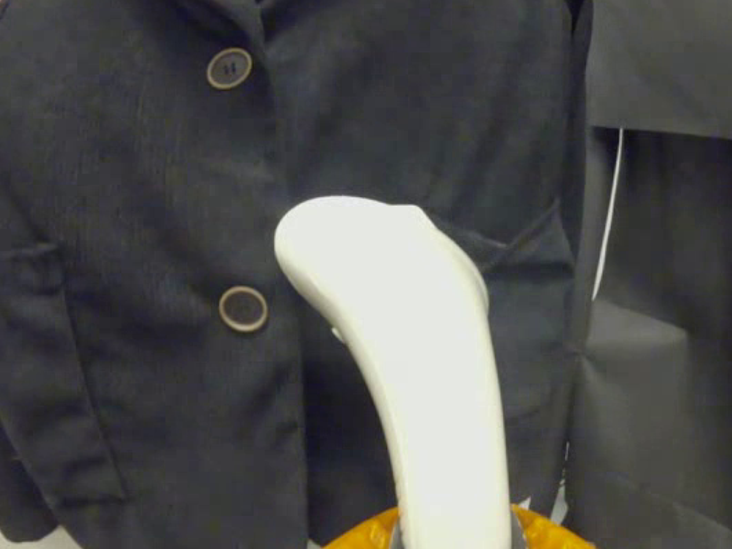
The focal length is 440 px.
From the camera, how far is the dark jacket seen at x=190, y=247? 19 cm.
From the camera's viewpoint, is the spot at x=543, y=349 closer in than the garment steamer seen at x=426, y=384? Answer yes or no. No.
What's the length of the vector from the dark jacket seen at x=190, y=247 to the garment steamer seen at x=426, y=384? 13 cm.
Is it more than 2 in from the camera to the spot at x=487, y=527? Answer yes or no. Yes.
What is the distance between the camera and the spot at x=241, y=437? 20 cm.
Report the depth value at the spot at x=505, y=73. 21 cm.
